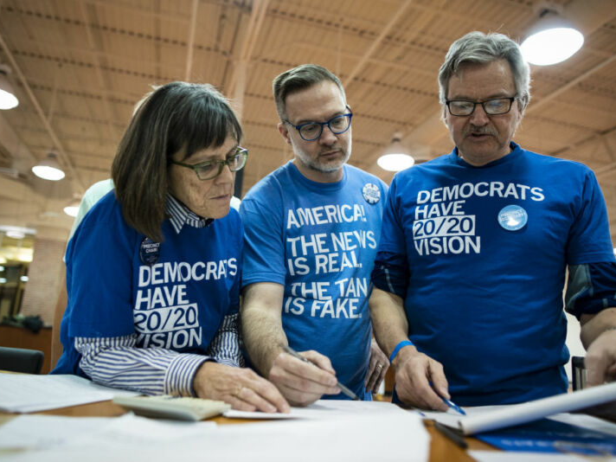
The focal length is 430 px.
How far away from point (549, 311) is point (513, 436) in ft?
2.02

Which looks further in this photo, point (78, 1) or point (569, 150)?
point (569, 150)

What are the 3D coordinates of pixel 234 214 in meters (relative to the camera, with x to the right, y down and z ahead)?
(-0.25, -0.06, 1.46)

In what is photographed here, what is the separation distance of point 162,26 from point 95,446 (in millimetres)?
6502

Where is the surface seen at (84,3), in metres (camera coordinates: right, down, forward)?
(-2.80, -2.86, 5.40)

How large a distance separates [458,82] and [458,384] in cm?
88

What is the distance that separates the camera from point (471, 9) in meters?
5.29

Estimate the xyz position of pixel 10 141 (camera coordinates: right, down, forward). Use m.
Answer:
(-6.18, -1.86, 8.95)

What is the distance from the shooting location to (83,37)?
629 cm

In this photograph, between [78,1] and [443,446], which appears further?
[78,1]

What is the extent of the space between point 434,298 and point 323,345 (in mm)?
399

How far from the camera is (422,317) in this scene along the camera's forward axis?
1292mm

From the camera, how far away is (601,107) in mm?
7237

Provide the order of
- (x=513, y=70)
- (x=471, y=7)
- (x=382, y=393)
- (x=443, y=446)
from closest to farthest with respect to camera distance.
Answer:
(x=443, y=446) → (x=513, y=70) → (x=471, y=7) → (x=382, y=393)

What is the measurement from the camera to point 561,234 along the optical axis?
1.22m

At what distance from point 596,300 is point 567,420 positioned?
0.37 metres

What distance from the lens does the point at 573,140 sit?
27.7 feet

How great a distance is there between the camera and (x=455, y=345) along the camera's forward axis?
1.22 metres

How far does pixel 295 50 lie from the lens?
245 inches

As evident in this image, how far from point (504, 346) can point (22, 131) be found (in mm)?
10856

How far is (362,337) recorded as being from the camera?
1.49 metres

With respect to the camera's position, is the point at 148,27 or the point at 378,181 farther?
the point at 148,27

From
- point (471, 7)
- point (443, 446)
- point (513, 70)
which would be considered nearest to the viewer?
point (443, 446)
